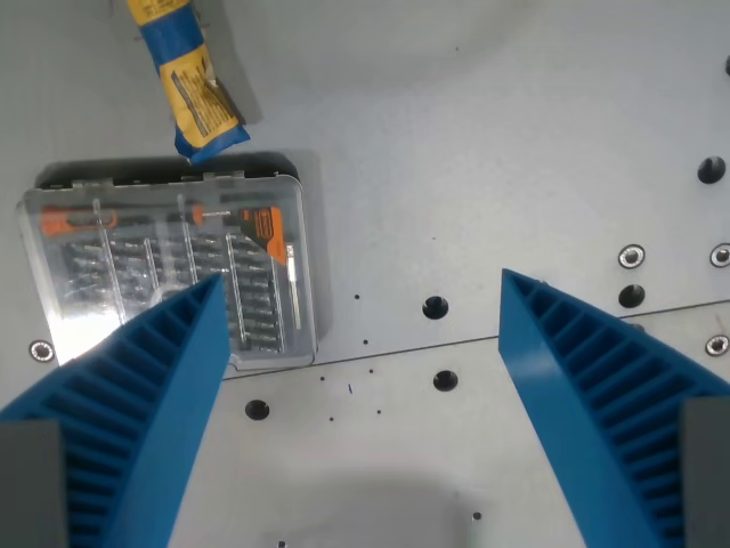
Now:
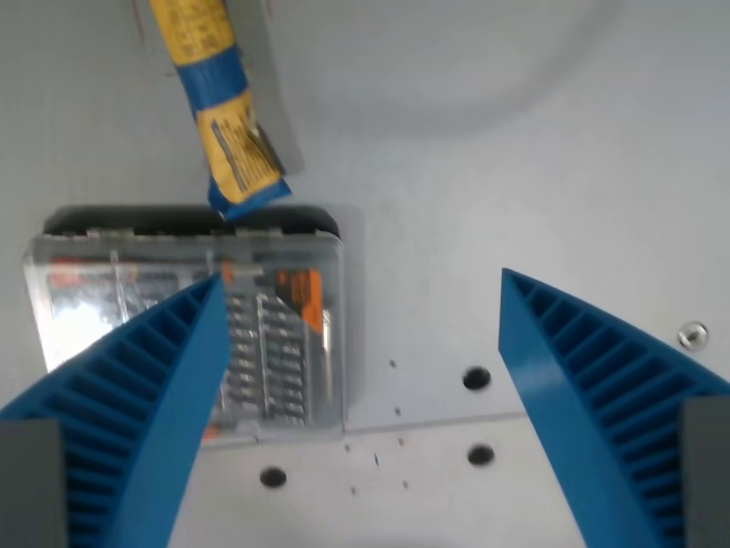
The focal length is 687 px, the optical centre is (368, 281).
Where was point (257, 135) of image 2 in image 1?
[215, 86]
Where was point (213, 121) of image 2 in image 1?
[173, 73]
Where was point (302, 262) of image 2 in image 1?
[265, 201]
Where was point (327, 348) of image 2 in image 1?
[293, 280]
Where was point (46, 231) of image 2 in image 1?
[37, 185]
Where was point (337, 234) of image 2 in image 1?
[295, 176]
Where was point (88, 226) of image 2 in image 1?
[73, 179]
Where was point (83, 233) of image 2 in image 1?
[69, 186]
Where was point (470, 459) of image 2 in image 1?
[436, 385]
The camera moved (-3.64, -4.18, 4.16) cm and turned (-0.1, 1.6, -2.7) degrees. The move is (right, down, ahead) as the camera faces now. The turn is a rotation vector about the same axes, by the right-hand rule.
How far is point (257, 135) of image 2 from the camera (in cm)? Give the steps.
In image 1: (215, 86)
Lens distortion: small
Corrected for the turn = (215, 86) rotated by (0.1, -1.6, 2.7) degrees = (204, 76)
Shift in y = 76 − 135 = -59 px
Pixels from centre = 76 − 281 = -205 px
Depth = (focal length × move down − pixels from centre × move ahead) ÷ shift = (687 × (-4.18) − (-205) × 4.16) ÷ (-59) = (-2871.66 − (-852.8)) ÷ (-59) = -2018.86 ÷ (-59) = 34.2 cm
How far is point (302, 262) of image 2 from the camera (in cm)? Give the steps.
In image 1: (265, 201)
Lens distortion: small
Corrected for the turn = (265, 201) rotated by (0.1, -1.6, 2.7) degrees = (249, 194)
Shift in y = 194 − 262 = -68 px
Pixels from centre = 194 − 281 = -87 px
Depth = (focal length × move down − pixels from centre × move ahead) ÷ shift = (687 × (-4.18) − (-87) × 4.16) ÷ (-68) = (-2871.66 − (-361.92)) ÷ (-68) = -2509.74 ÷ (-68) = 36.9 cm
